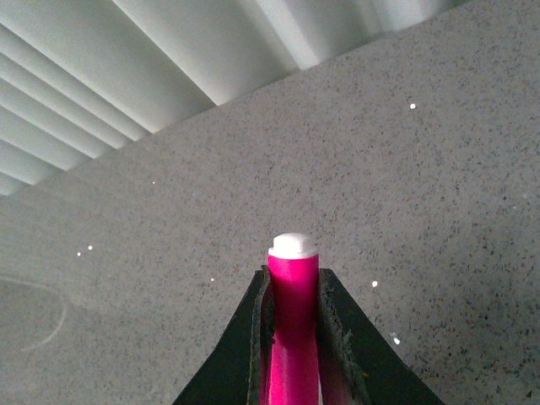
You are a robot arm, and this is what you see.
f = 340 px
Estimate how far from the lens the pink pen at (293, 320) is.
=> It's roughly 9.3 centimetres from the lens.
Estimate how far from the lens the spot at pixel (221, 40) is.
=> It's roughly 38.6 centimetres from the lens.
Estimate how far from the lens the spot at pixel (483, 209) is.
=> It's roughly 22.3 centimetres from the lens.
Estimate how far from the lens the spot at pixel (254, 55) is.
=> It's roughly 41.0 centimetres from the lens.
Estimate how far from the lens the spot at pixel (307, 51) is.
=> It's roughly 37.7 centimetres from the lens.
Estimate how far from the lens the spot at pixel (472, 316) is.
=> It's roughly 20.0 centimetres from the lens.
